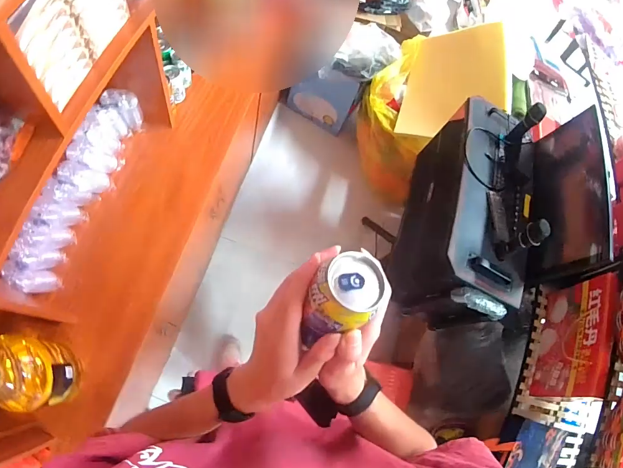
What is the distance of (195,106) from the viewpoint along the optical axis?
1.03 m

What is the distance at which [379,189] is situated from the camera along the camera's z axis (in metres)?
1.81

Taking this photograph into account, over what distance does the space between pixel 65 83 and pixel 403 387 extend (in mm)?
1353

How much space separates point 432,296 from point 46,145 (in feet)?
3.03

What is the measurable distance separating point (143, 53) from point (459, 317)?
112.7cm

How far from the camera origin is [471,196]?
930 millimetres

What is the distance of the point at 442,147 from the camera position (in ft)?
3.77

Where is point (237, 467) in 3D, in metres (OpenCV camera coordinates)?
(-0.064, 0.255, 0.355)

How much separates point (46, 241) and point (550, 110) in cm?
186.0

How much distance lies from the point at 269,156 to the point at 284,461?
1593 mm

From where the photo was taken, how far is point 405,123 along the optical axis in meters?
1.54

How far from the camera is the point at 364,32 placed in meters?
1.49

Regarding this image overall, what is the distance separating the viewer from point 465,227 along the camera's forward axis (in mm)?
903

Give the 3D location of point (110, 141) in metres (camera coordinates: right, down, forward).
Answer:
(-0.502, -0.236, 0.849)

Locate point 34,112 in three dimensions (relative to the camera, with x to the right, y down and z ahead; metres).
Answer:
(-0.451, -0.204, 0.487)

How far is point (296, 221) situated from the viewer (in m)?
1.79

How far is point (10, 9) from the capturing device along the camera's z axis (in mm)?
266
